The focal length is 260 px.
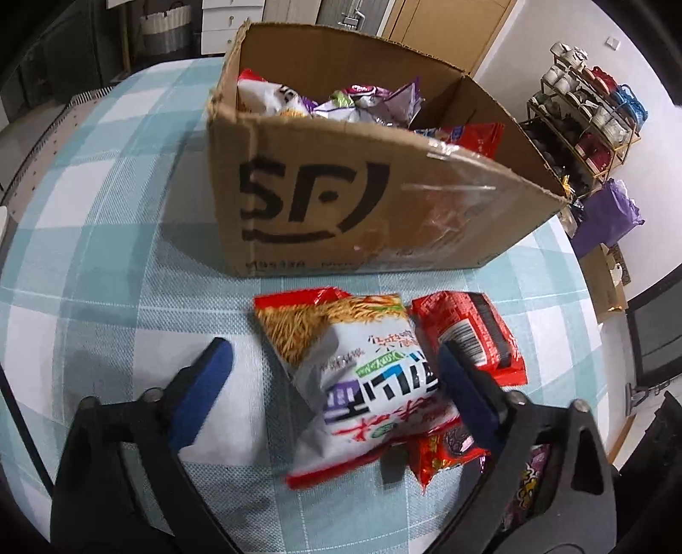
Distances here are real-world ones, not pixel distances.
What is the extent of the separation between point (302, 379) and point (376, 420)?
36mm

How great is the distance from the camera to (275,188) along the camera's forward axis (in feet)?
0.281

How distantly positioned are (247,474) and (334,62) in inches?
11.05

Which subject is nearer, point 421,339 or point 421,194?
point 421,194

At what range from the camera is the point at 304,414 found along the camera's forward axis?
0.123m

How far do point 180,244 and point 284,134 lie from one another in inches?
4.71

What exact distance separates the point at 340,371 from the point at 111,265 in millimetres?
160

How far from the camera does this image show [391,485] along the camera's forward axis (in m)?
0.111

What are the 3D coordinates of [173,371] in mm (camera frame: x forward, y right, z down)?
(115, -87, 56)

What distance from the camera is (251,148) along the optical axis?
2.70 inches

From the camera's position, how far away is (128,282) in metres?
0.128

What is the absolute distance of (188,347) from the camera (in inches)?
4.87

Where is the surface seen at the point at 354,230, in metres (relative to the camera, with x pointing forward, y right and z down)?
(0.117, 0.009, -0.017)

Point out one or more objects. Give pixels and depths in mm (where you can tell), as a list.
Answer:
- shoe rack (586,122)
- SF cardboard box (341,213): 104 mm
- round table (85,256)
- red Oreo packet (448,448): 99 mm

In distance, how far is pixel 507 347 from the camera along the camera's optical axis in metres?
0.126

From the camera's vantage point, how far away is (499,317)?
5.66 inches

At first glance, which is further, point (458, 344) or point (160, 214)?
point (160, 214)

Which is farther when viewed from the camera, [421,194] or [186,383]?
[421,194]
